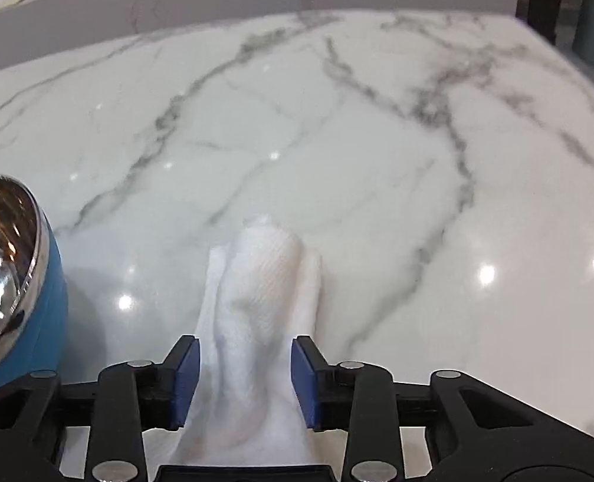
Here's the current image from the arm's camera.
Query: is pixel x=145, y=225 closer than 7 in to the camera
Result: No.
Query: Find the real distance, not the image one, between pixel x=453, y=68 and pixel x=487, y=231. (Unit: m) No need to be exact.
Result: Approx. 0.20 m.
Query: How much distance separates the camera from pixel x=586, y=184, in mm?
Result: Approx. 249 mm.
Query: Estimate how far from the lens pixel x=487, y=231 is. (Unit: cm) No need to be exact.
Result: Approx. 22 cm.
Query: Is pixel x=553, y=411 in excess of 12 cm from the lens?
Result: Yes.
